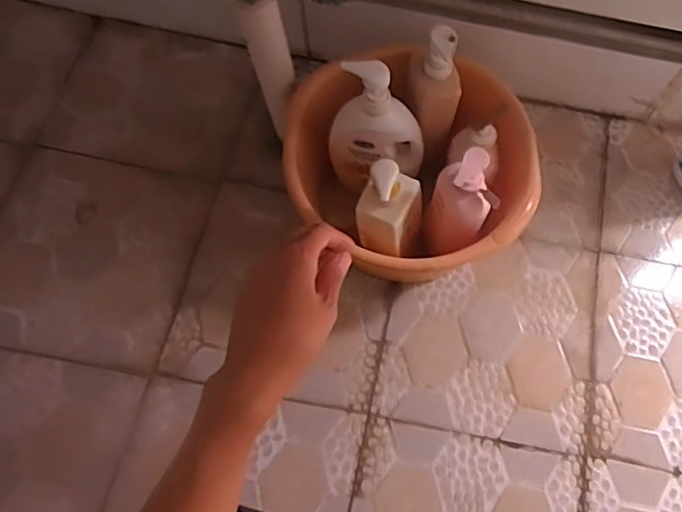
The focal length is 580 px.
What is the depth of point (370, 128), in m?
0.775
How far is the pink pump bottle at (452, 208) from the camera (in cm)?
77.6
